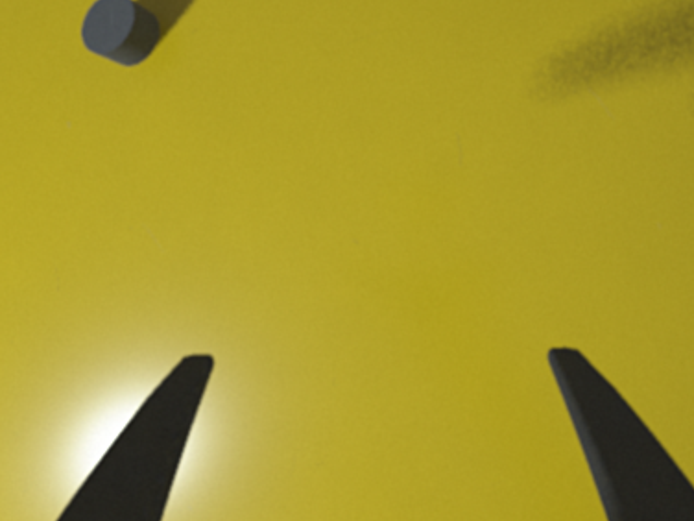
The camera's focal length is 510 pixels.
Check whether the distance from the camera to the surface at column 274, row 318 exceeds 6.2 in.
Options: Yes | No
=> Yes
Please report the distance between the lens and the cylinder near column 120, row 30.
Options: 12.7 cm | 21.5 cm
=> 21.5 cm
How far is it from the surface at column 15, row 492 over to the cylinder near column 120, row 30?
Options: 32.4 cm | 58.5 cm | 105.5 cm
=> 32.4 cm
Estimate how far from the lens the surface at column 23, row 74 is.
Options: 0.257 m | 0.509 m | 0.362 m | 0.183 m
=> 0.257 m
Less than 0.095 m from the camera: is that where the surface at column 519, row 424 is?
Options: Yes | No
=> No
